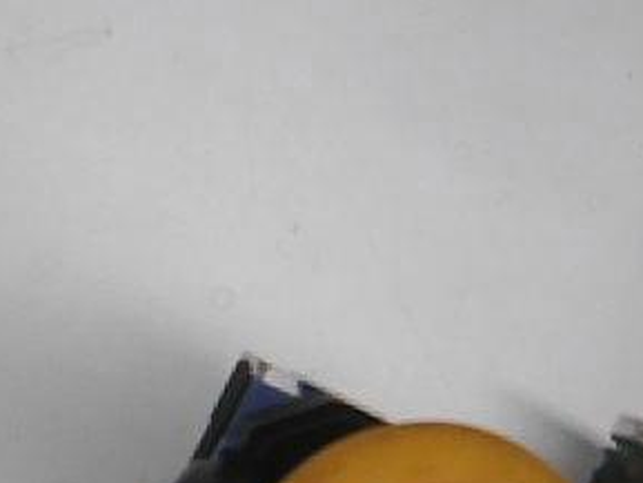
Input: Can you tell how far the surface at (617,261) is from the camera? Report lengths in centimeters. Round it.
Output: 29 cm
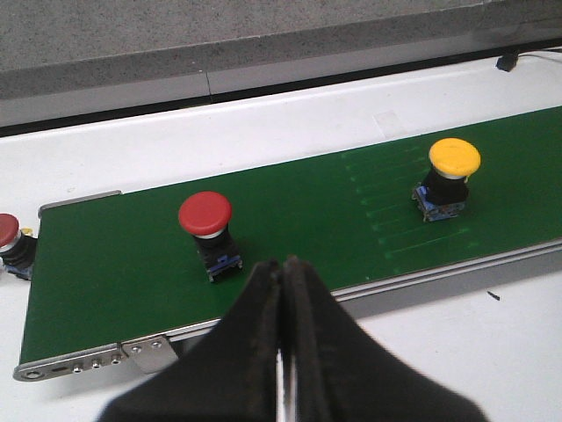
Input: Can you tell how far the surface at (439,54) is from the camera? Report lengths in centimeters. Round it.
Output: 62 cm
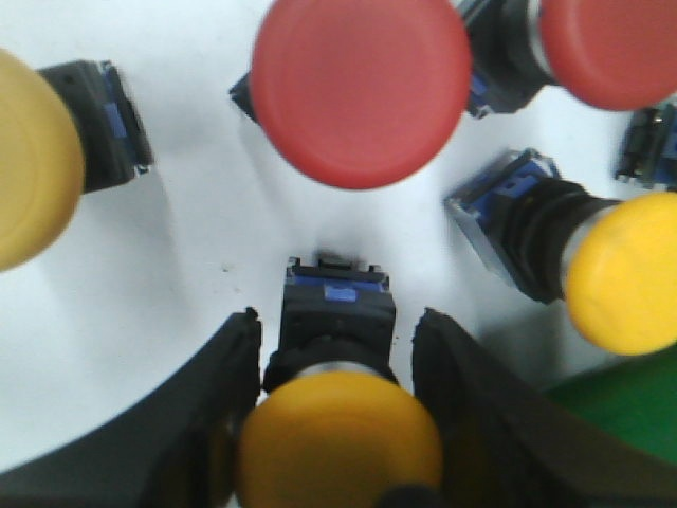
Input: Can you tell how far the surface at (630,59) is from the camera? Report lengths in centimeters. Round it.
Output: 10 cm
